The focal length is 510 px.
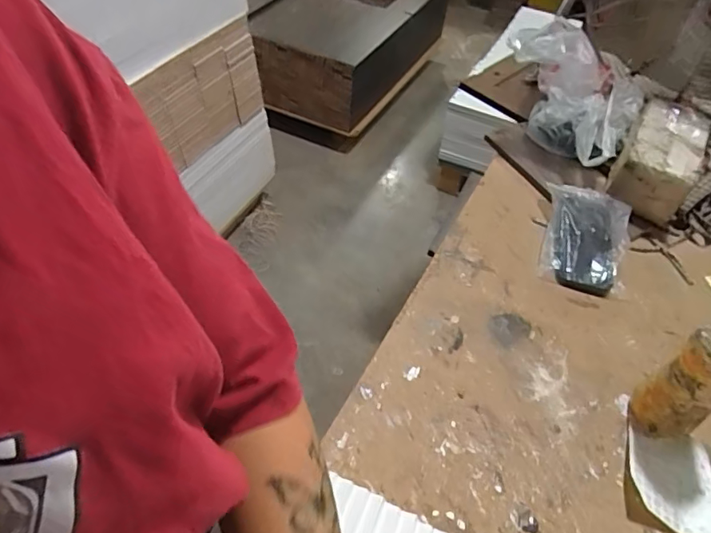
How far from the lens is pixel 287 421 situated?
30.7 centimetres

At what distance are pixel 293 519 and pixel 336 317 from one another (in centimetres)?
158.0

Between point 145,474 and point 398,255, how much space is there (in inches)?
73.43

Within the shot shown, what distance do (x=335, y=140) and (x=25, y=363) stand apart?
2.434 m

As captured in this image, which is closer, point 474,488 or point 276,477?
point 276,477

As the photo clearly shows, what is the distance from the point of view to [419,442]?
0.566 m

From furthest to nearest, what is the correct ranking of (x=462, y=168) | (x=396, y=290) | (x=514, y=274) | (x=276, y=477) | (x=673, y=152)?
(x=462, y=168)
(x=396, y=290)
(x=673, y=152)
(x=514, y=274)
(x=276, y=477)

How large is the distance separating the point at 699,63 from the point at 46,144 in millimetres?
1102

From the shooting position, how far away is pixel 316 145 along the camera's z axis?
2.533 metres

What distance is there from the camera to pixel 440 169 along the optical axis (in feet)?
7.583

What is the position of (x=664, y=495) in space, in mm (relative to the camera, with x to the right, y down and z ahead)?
(344, 256, 566)

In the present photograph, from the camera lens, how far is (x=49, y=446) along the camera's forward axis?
14.4 centimetres

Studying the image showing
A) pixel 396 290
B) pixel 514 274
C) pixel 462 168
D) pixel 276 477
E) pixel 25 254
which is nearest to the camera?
pixel 25 254

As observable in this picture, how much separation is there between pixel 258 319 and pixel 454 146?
6.564 ft

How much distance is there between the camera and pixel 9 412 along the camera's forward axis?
5.36 inches

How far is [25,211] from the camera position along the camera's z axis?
0.143 meters

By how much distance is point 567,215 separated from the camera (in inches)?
31.18

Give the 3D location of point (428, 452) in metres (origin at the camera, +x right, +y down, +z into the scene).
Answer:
(0.081, 0.204, 0.561)

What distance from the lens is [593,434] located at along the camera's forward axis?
607 millimetres

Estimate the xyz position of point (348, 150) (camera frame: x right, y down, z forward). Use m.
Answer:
(-0.033, -0.571, 2.504)

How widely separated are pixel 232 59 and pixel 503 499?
4.898 ft

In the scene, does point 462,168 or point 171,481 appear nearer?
point 171,481

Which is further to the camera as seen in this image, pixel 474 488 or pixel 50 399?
pixel 474 488
